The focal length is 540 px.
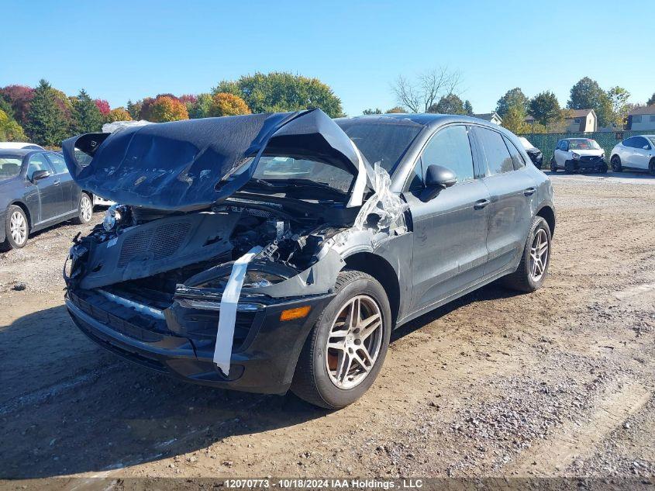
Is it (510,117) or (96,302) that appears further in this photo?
(510,117)

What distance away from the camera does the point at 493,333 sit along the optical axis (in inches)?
187

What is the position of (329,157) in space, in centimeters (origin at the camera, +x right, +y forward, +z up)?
(2, 360, 59)

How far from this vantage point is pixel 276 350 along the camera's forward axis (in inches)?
116

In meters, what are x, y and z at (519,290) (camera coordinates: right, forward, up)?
(2.07, 5.82, -0.48)

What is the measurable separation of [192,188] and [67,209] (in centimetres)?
810

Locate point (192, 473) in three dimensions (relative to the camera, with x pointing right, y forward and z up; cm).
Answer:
(-70, 280, -118)

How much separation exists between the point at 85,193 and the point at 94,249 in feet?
25.3

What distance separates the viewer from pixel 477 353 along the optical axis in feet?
14.2

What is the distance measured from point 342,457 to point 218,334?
37.1 inches

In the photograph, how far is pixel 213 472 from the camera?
280 cm

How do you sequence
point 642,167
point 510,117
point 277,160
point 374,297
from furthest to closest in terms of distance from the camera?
point 510,117 → point 642,167 → point 277,160 → point 374,297

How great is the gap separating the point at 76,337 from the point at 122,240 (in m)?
1.39

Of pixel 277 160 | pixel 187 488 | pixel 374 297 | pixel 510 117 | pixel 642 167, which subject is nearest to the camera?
pixel 187 488

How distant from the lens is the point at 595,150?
2516 centimetres

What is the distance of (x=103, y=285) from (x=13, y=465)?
1.23 meters

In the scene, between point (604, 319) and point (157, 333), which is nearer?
point (157, 333)

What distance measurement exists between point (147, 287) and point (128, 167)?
0.83 m

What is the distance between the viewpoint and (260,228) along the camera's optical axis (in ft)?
11.9

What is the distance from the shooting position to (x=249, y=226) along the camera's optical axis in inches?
144

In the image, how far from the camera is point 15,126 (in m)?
56.2

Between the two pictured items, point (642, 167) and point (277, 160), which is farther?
point (642, 167)

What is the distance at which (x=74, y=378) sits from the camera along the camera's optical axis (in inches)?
155
